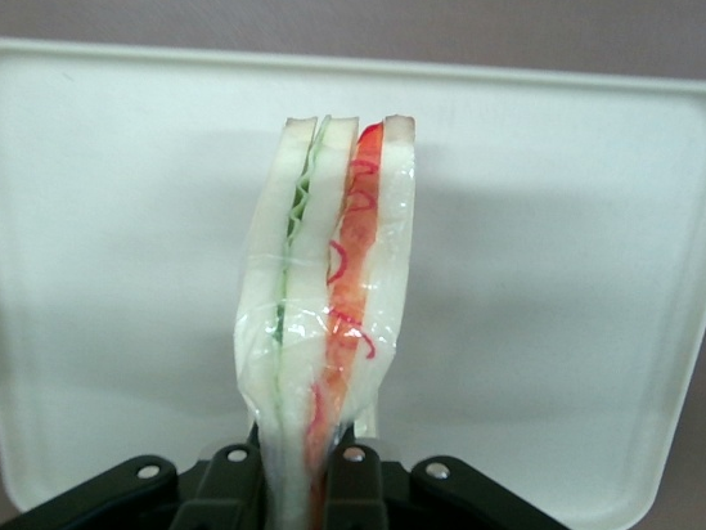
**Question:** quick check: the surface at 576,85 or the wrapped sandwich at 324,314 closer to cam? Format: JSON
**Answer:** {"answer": "wrapped sandwich at 324,314"}

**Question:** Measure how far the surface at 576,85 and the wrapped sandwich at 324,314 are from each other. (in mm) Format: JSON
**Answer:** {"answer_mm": 186}

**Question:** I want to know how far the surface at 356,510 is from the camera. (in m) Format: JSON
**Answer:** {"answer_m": 0.091}

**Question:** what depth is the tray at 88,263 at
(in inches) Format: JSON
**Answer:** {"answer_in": 9.9}

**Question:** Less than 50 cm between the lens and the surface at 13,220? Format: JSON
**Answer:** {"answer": true}

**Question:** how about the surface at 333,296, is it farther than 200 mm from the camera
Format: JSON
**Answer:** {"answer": false}

